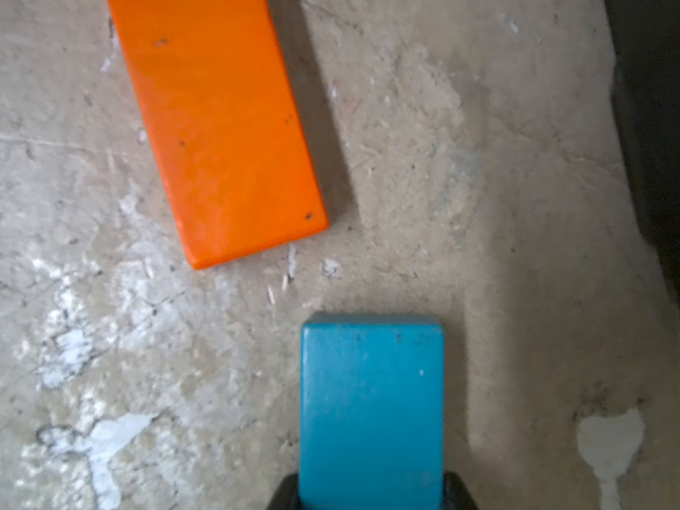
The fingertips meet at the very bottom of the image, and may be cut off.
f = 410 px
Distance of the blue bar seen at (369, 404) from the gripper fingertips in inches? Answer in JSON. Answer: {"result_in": 1.0}
